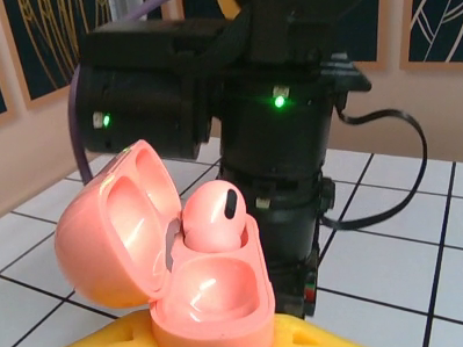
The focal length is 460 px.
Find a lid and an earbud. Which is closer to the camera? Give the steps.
Lid: pixel (109, 238), depth ≈ 6.9 cm
Earbud: pixel (212, 217), depth ≈ 9.8 cm
Compare the depths: 6.9 < 9.8
Answer: lid
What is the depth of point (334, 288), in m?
0.401
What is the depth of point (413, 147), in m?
0.662
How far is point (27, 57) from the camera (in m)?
0.647
